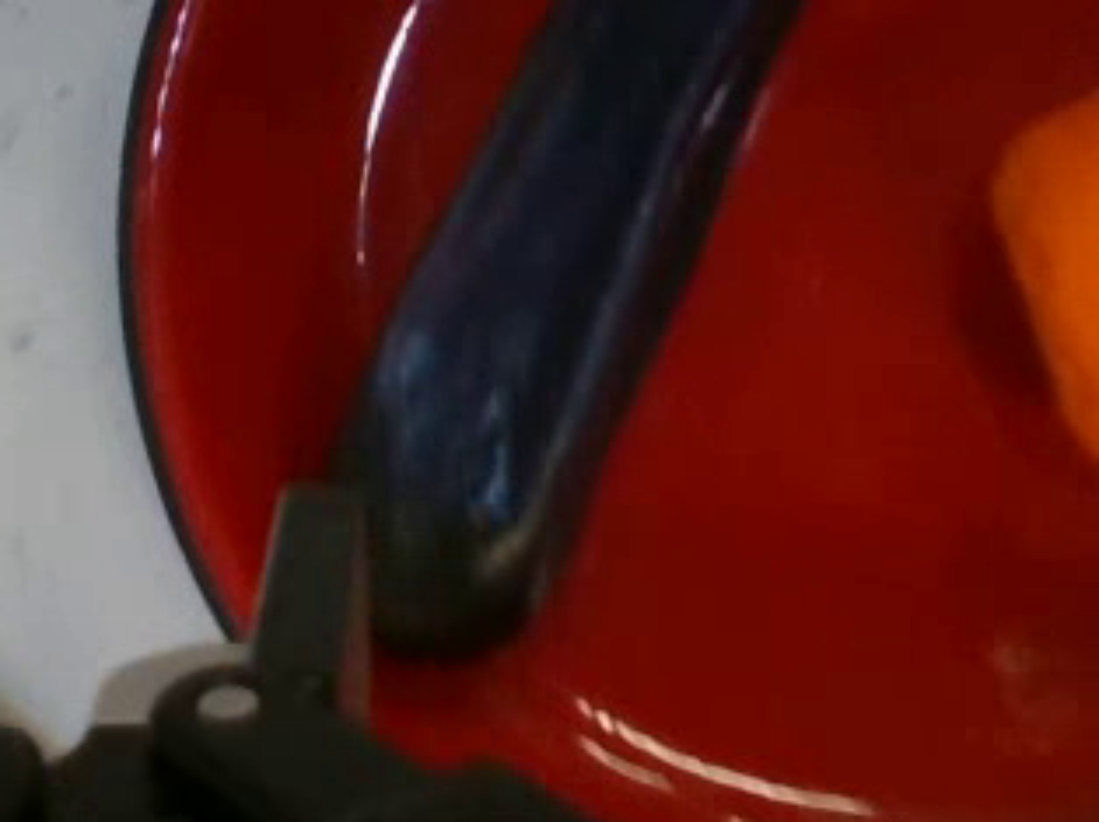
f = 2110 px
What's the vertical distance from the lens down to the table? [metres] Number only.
0.358
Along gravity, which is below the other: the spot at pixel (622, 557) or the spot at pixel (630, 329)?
spot at pixel (622, 557)
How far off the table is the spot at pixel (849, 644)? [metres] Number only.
0.000
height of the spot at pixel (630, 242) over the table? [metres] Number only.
0.037
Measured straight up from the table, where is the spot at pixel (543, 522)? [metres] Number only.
0.034
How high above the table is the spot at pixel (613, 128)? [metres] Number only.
0.040
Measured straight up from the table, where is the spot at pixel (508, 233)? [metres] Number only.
0.043
